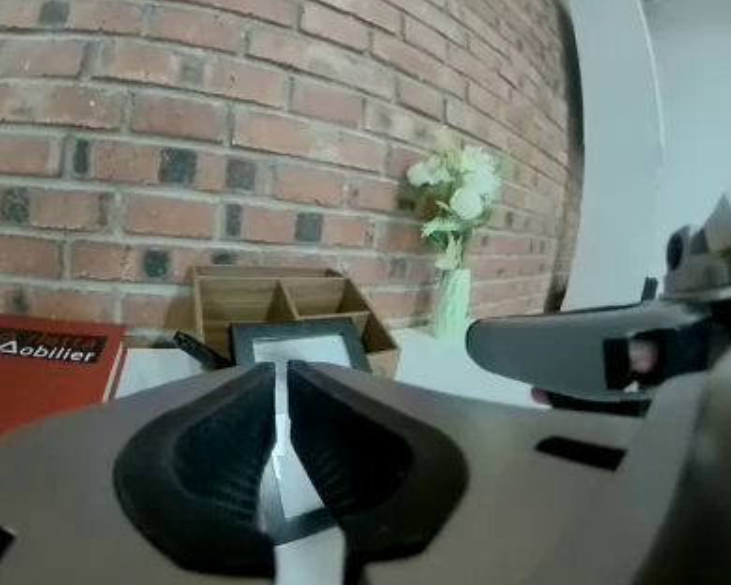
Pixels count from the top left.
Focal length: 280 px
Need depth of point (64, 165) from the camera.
16.4 cm from the camera.

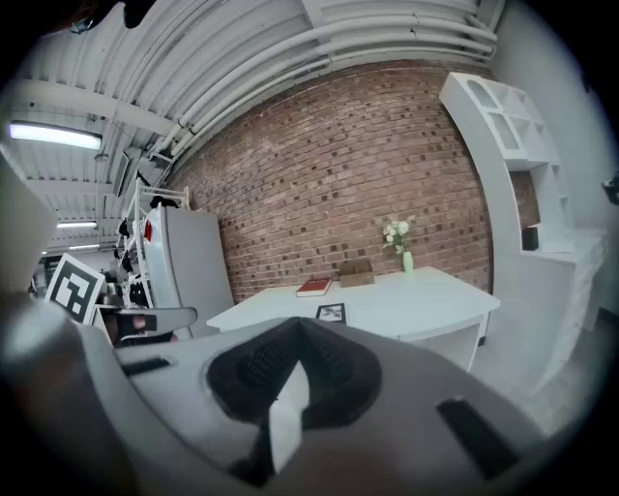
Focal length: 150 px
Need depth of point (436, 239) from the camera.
73.0 cm from the camera.

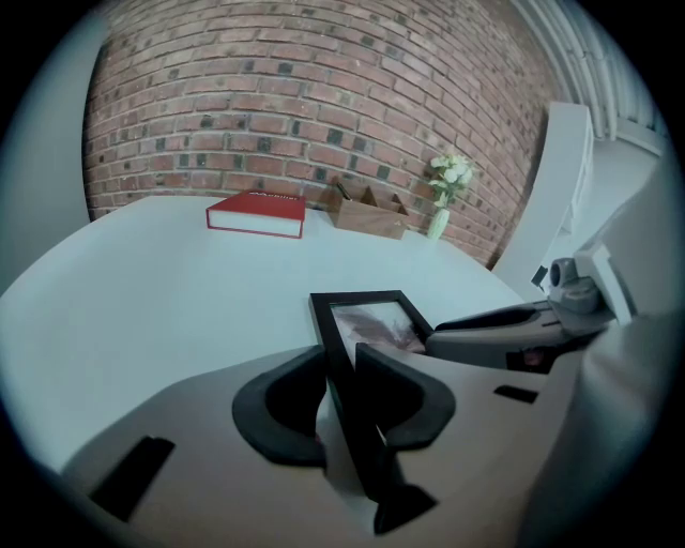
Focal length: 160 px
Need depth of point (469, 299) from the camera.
25.5 cm from the camera.

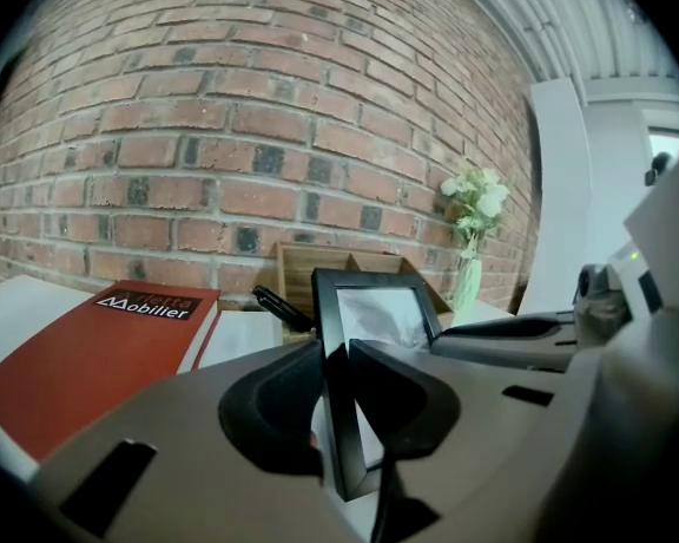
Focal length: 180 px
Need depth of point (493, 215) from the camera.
24.0 cm from the camera.

